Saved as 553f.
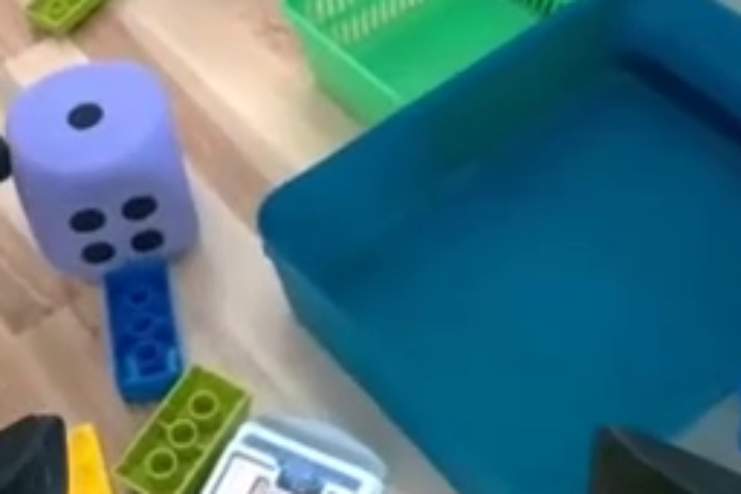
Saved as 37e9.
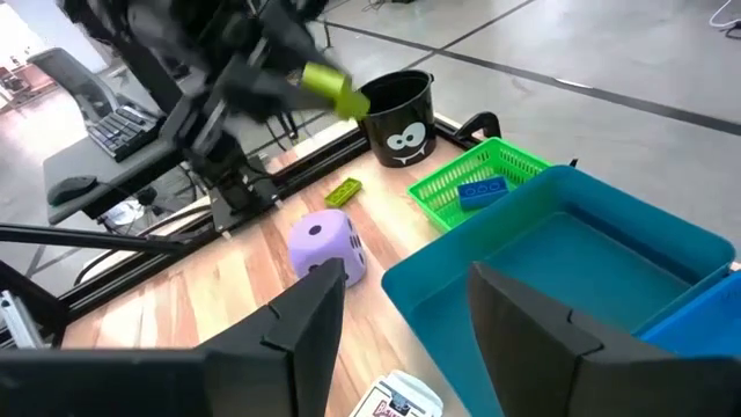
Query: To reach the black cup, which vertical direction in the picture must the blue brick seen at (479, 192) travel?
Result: up
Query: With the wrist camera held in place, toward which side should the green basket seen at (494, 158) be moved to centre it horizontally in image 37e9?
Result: left
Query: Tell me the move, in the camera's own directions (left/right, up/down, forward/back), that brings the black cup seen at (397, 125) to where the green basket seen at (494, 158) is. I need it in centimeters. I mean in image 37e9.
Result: 13.4 centimeters right / 5.9 centimeters down / 5.8 centimeters back
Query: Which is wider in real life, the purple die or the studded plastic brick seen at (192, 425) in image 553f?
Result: the purple die
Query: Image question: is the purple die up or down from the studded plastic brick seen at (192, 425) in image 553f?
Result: up
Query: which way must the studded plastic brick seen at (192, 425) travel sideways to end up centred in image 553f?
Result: right
